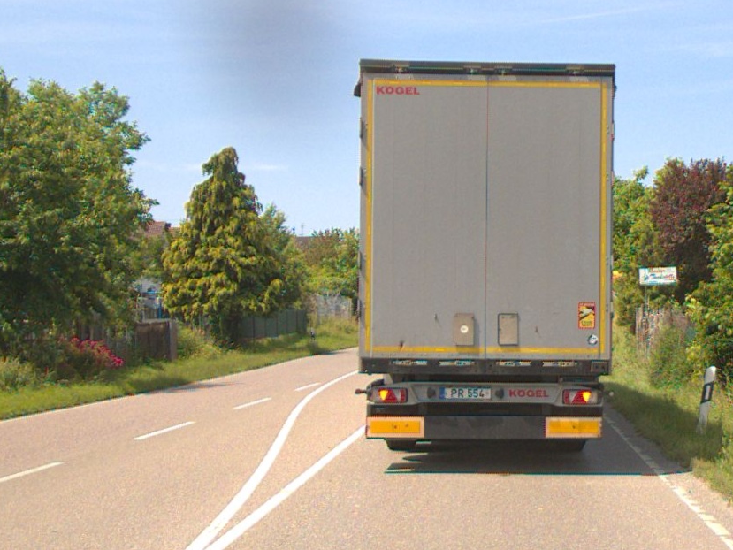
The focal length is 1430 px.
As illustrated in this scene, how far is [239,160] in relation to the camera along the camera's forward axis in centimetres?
5793

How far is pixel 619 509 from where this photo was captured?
11429 millimetres

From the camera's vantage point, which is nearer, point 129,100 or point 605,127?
point 605,127

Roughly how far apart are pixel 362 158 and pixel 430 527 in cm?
431

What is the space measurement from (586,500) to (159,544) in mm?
3905

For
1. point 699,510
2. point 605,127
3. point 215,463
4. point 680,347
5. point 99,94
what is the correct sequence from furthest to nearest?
point 99,94, point 680,347, point 215,463, point 605,127, point 699,510

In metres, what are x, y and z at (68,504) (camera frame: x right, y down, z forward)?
(-2.46, 1.83, 12.21)

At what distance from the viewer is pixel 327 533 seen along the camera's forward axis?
33.7ft

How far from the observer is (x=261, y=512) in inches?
453

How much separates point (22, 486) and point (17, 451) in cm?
418

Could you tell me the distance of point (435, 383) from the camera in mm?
16213

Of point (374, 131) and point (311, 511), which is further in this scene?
point (374, 131)

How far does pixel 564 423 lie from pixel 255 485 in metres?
3.05

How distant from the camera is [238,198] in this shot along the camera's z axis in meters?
56.7

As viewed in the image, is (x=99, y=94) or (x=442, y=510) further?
(x=99, y=94)

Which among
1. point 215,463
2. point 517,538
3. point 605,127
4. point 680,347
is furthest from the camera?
point 680,347

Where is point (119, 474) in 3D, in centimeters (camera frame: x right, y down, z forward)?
(-244, 190, 1456)

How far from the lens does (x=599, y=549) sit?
9428 mm

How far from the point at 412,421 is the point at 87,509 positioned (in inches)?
140

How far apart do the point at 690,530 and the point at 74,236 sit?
78.0ft

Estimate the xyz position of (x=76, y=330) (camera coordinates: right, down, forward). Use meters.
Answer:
(-7.60, 1.41, 38.91)

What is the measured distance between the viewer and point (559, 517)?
11.0 m

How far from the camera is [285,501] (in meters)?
12.2
